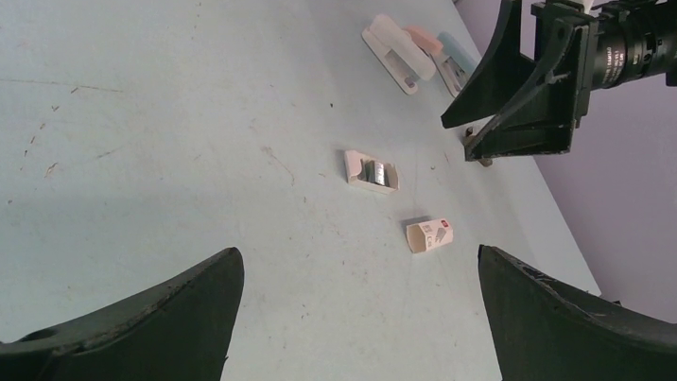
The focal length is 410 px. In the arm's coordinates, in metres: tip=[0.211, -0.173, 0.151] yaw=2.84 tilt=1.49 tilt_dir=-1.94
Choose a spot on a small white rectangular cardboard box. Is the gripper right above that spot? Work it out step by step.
Small white rectangular cardboard box: pixel (357, 159)
Spot straight below the gripper: (203, 343)
Gap right in the picture: about 0.103 m
Gap up in the picture: about 0.189 m
Picture right, in the arm's axes = (cos(yaw), sin(yaw)) = (cos(2.84), sin(2.84)) = (-0.955, 0.297)
Picture up, in the arm's axes = (-sin(yaw), cos(yaw)) = (-0.297, -0.955)
Move = gap right * picture right + gap up * picture up = 0.103 * (-0.955, 0.297) + 0.189 * (-0.297, -0.955) = (-0.154, -0.150) m
Target = tip + move = (0.211, -0.173) + (-0.154, -0.150) = (0.057, -0.323) m
Distance to move = sqrt((-0.154)^2 + (-0.150)^2) = 0.215 m
Lined up (within 0.02 m)? 0.215 >= 0.02, so no
